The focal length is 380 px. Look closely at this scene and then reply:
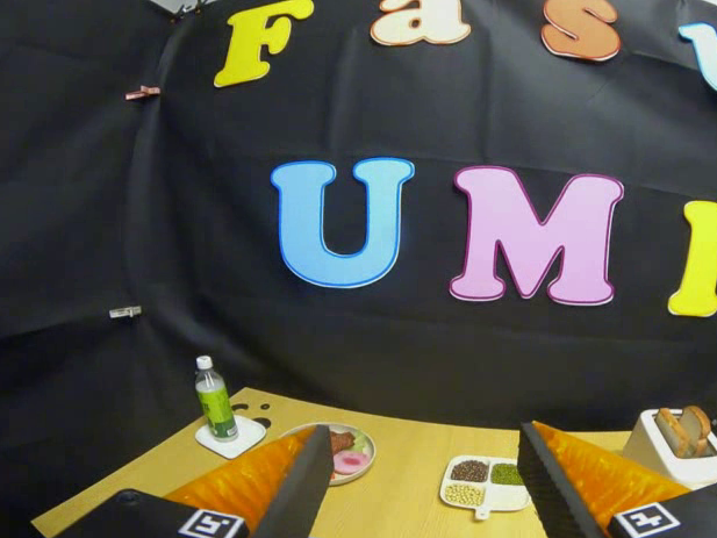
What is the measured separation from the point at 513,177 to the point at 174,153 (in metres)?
0.939

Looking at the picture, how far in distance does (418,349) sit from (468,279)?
8.56 inches

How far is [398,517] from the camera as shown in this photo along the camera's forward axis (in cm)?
49.2

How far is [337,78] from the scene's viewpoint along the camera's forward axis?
811 mm

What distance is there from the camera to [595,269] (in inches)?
26.84

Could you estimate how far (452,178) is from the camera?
2.487 feet

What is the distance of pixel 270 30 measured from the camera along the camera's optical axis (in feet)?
2.797

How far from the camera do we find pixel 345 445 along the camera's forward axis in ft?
2.313

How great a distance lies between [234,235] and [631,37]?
1.146 metres

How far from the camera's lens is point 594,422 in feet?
2.358

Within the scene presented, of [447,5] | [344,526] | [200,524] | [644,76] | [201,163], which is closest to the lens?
[200,524]

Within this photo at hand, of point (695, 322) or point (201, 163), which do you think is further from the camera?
point (201, 163)

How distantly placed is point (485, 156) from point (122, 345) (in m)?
1.150

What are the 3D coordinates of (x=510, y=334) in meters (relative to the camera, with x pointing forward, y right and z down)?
(0.763, 0.325, 0.161)

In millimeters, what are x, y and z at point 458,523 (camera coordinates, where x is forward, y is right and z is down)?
(461, 136, 464)

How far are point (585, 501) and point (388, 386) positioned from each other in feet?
2.780

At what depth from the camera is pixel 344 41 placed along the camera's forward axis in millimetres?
791

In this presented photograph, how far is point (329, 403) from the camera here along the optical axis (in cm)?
94.9

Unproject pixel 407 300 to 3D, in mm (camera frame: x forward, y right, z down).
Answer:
(831, 106, 79)

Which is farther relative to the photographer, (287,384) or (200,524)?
(287,384)

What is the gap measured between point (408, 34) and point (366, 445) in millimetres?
1063

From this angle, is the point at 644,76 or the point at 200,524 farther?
the point at 644,76

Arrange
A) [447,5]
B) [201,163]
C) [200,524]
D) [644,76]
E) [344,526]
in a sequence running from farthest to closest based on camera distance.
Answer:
[201,163], [447,5], [644,76], [344,526], [200,524]
